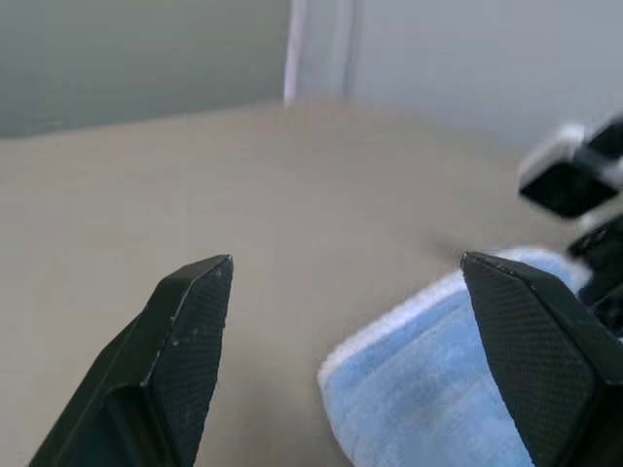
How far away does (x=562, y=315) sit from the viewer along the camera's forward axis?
0.218 ft

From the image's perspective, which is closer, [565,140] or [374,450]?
[374,450]

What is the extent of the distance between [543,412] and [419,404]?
11.9cm

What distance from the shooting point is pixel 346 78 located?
1069mm

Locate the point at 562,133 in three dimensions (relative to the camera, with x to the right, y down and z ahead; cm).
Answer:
(14.7, -6.0, 22.1)

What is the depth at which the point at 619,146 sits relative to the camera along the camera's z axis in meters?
0.21

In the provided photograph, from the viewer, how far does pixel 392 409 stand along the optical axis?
0.17 meters

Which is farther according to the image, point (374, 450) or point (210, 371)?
point (374, 450)

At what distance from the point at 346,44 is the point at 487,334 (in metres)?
1.08

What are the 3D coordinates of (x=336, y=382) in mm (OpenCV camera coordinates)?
(12, 70, 181)

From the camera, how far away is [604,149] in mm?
212

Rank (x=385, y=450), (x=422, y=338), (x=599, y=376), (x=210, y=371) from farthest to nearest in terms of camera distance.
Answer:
(x=422, y=338)
(x=385, y=450)
(x=210, y=371)
(x=599, y=376)

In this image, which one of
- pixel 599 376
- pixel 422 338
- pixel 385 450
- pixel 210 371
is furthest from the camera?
pixel 422 338

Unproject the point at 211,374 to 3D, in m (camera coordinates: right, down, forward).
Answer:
(-0.022, 0.031, 0.084)

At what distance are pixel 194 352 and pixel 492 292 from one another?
0.219ft

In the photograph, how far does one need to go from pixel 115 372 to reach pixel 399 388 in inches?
5.99

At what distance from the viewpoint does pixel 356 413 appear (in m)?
0.17

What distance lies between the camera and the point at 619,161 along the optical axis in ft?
0.70

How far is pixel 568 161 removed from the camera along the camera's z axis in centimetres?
21.5

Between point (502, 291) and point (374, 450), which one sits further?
point (374, 450)

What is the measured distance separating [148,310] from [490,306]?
0.07 m

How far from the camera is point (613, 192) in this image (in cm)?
21.7

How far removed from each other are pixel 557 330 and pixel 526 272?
0.02m
